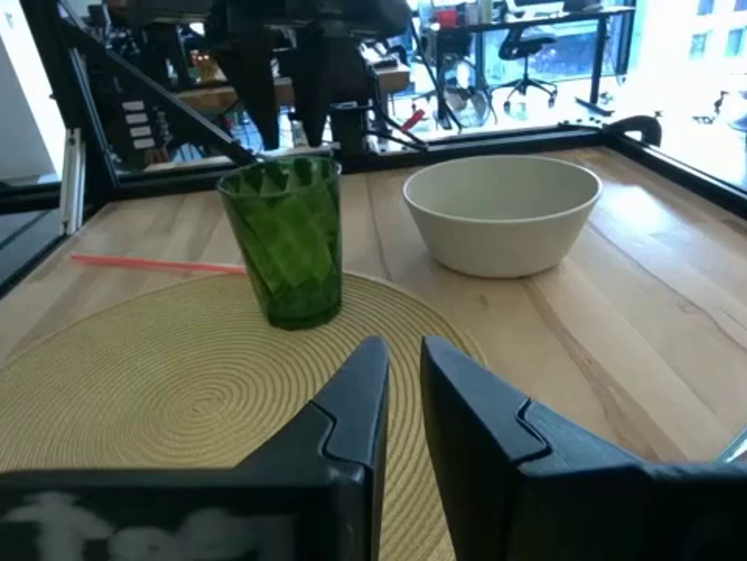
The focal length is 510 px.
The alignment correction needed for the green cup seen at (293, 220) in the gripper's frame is 2.3 inches left and 1.1 inches down.
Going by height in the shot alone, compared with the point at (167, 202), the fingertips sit lower.
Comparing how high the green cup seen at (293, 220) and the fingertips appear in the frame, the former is higher.
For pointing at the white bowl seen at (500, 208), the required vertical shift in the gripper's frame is down.
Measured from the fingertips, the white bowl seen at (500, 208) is 17.2 inches away.
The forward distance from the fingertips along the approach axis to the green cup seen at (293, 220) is 9.2 inches.
